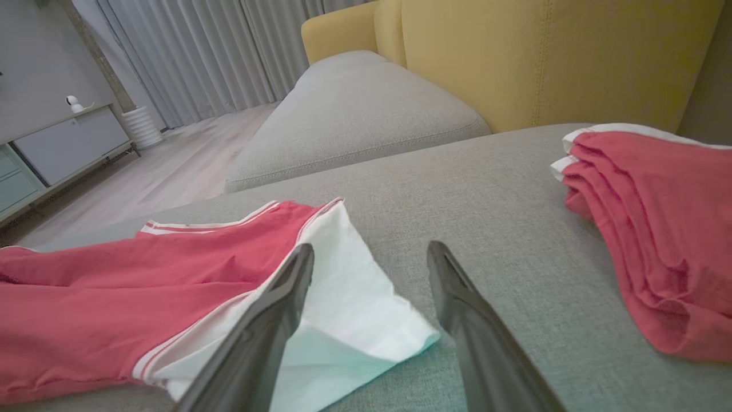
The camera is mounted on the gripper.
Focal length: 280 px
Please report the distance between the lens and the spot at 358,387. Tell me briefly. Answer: About 13.6 centimeters from the camera.
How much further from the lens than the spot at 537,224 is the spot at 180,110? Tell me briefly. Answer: 315.0 centimeters.
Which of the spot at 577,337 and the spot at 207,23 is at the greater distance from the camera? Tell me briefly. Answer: The spot at 207,23 is the more distant one.
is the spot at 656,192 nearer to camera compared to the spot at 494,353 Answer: No.
